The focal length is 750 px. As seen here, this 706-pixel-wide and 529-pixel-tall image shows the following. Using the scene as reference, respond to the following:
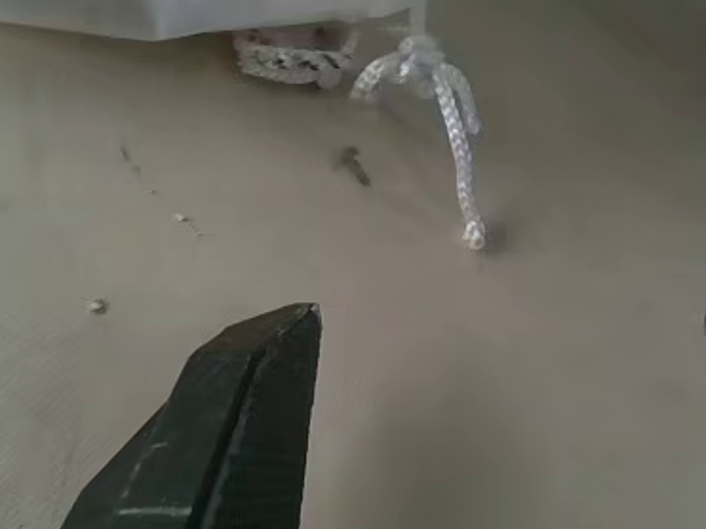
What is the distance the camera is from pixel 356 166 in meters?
0.148

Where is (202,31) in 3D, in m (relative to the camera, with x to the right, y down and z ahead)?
(-0.026, -0.042, 0.139)

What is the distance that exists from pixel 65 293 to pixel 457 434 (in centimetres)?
6.4

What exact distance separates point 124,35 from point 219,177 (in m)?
0.028

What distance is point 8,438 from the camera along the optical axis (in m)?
0.106

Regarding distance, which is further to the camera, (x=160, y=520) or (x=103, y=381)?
(x=103, y=381)

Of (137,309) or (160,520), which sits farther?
(137,309)

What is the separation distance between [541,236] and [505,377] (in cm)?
3.5

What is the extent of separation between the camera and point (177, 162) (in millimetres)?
135

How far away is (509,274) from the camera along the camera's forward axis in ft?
0.473

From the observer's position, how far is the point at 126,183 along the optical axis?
0.427 ft

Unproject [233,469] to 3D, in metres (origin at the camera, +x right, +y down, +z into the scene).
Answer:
(-0.010, 0.018, 0.068)

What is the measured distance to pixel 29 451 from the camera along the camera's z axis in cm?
10.6

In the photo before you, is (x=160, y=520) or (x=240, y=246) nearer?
(x=160, y=520)

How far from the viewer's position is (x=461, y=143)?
0.144 meters

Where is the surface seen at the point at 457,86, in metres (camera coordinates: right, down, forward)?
(0.021, -0.035, 0.145)

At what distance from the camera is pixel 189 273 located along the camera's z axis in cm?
12.6

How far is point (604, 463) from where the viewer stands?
12.3 centimetres

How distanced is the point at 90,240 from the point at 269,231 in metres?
0.029

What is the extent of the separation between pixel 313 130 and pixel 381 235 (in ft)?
0.081

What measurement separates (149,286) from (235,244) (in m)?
0.016
